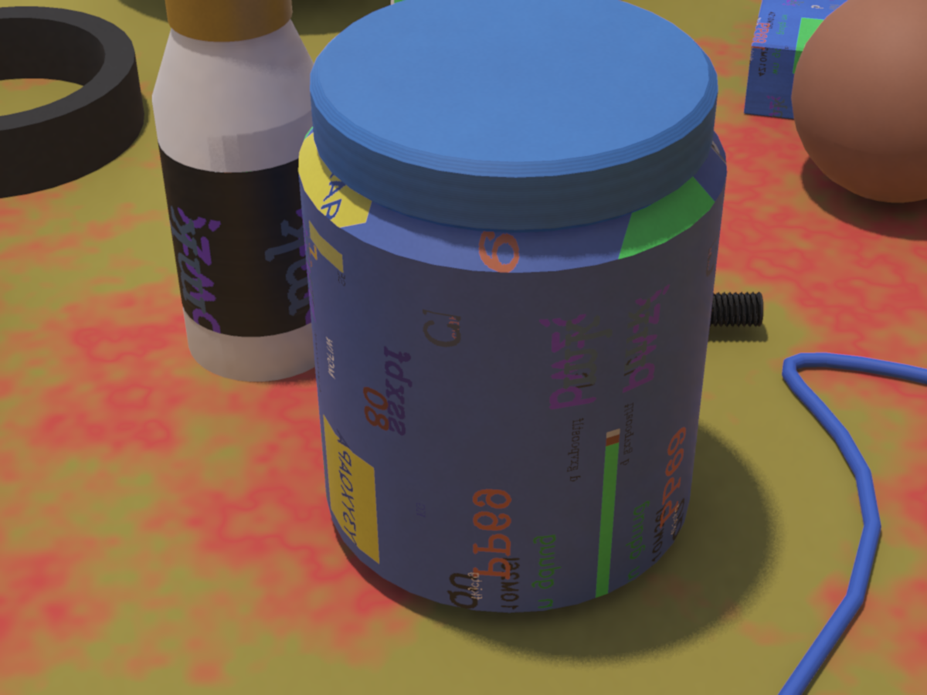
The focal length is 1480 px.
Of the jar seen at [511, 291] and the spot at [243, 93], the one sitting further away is the spot at [243, 93].
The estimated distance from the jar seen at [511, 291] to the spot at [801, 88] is 21 cm.
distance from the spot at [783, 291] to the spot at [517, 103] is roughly 18 cm
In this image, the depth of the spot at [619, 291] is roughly 28 cm.
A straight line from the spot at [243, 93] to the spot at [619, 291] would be 12 cm long.
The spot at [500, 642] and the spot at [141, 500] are 10 cm apart.
